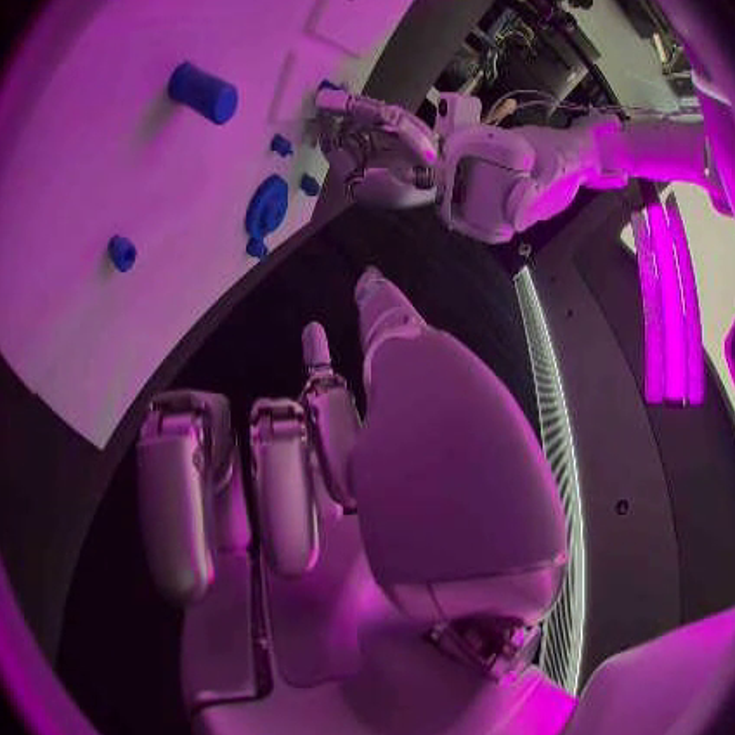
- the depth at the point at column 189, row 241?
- 15.2 cm
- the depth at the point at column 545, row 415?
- 141.1 cm
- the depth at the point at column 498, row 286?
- 190.0 cm
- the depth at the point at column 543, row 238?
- 203.6 cm
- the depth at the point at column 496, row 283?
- 190.7 cm
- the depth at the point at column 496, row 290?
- 184.4 cm
